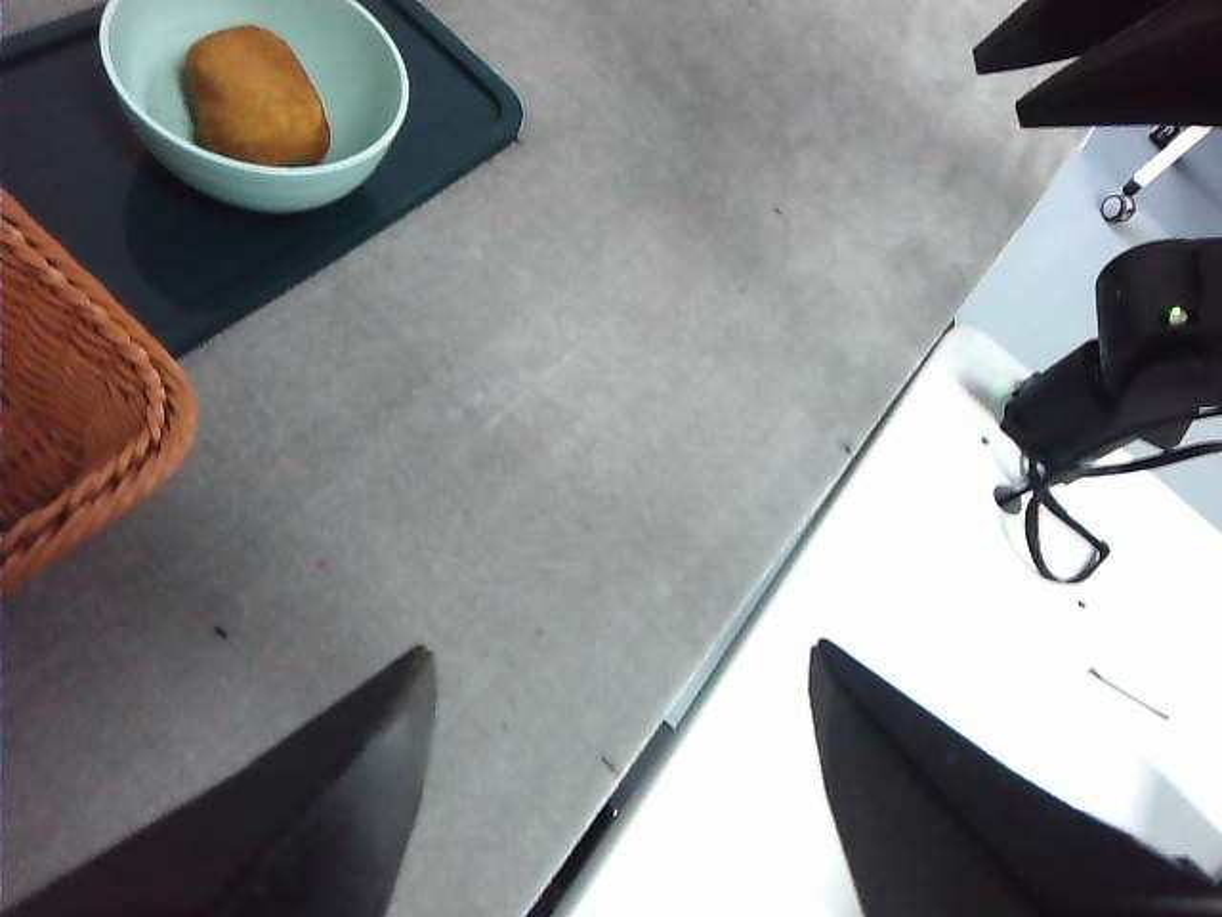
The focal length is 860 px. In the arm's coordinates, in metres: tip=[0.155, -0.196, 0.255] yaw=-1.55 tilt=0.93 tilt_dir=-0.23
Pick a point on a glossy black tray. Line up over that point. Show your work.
Glossy black tray: at (442, 115)
Where the gripper would land: (423, 856)
Offset right in the picture ≈ -0.032 m (as if seen from straight overhead; perspective puts the point's pixel right of the landing spot)
Offset up in the picture ≈ 0.362 m
Picture right, in the arm's axes = (cos(yaw), sin(yaw)) = (cos(-1.55), sin(-1.55)) = (0.021, -1.000)
Picture up, in the arm's axes = (-sin(yaw), cos(yaw)) = (1.000, 0.021)
Move = offset right × picture right + offset up × picture up = -0.032 × (0.021, -1.000) + 0.362 × (1.000, 0.021) = (0.361, 0.040) m
New position = tip + move = (0.155, -0.196) + (0.361, 0.040) = (0.516, -0.156) m
Distance to move = √(0.361² + 0.040²) = 0.363 m
Already lined up (within 0.02 m)? 0.363 ≥ 0.02, so no
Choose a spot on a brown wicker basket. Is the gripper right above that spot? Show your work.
Brown wicker basket: at (67, 402)
Where the gripper would land: (423, 856)
Offset right in the picture ≈ -0.147 m
Offset up in the picture ≈ 0.141 m
Picture right, in the arm's axes = (cos(yaw), sin(yaw)) = (cos(-1.55), sin(-1.55)) = (0.021, -1.000)
Picture up, in the arm's axes = (-sin(yaw), cos(yaw)) = (1.000, 0.021)
Move = offset right × picture right + offset up × picture up = -0.147 × (0.021, -1.000) + 0.141 × (1.000, 0.021) = (0.138, 0.150) m
New position = tip + move = (0.155, -0.196) + (0.138, 0.150) = (0.293, -0.046) m
Distance to move = √(0.138² + 0.150²) = 0.204 m
Lined up (within 0.02 m)? 0.204 ≥ 0.02, so no
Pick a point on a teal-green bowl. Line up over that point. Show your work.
Teal-green bowl: at (365, 144)
Where the gripper would land: (423, 856)
Offset right in the picture ≈ -0.065 m
Offset up in the picture ≈ 0.296 m
Picture right, in the arm's axes = (cos(yaw), sin(yaw)) = (cos(-1.55), sin(-1.55)) = (0.021, -1.000)
Picture up, in the arm's axes = (-sin(yaw), cos(yaw)) = (1.000, 0.021)
Move = offset right × picture right + offset up × picture up = -0.065 × (0.021, -1.000) + 0.296 × (1.000, 0.021) = (0.295, 0.071) m
New position = tip + move = (0.155, -0.196) + (0.295, 0.071) = (0.450, -0.125) m
Distance to move = √(0.295² + 0.071²) = 0.303 m
Already lined up (within 0.02 m)? 0.303 ≥ 0.02, so no
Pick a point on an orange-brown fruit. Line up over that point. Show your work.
Orange-brown fruit: at (258, 92)
Where the gripper would land: (423, 856)
Offset right in the picture ≈ -0.110 m
Offset up in the picture ≈ 0.288 m
Picture right, in the arm's axes = (cos(yaw), sin(yaw)) = (cos(-1.55), sin(-1.55)) = (0.021, -1.000)
Picture up, in the arm's axes = (-sin(yaw), cos(yaw)) = (1.000, 0.021)
Move = offset right × picture right + offset up × picture up = -0.110 × (0.021, -1.000) + 0.288 × (1.000, 0.021) = (0.286, 0.116) m
New position = tip + move = (0.155, -0.196) + (0.286, 0.116) = (0.441, -0.080) m
Distance to move = √(0.286² + 0.116²) = 0.309 m
Already lined up (within 0.02 m)? 0.309 ≥ 0.02, so no
